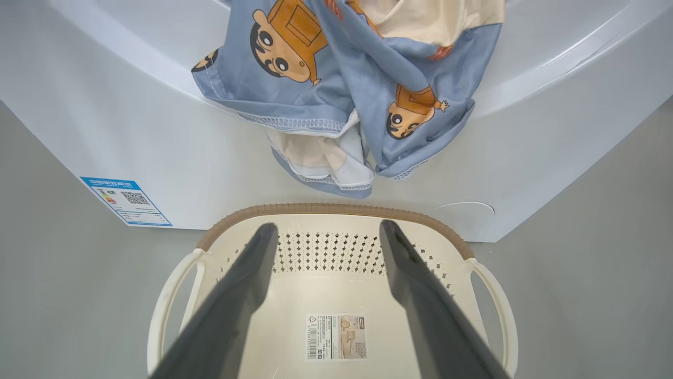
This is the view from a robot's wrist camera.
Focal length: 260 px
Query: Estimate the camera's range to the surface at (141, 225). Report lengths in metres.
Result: Roughly 0.380 m from the viewpoint.
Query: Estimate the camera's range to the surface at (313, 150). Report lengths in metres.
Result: Roughly 0.202 m from the viewpoint.
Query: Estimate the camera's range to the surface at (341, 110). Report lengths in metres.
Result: Roughly 0.172 m from the viewpoint.
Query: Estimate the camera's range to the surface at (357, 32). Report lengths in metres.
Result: Roughly 0.140 m from the viewpoint.
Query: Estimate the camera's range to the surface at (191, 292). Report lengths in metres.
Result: Roughly 0.241 m from the viewpoint.
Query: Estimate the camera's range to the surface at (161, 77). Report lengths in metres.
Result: Roughly 0.194 m from the viewpoint.
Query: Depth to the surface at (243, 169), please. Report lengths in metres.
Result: 0.277 m from the camera.
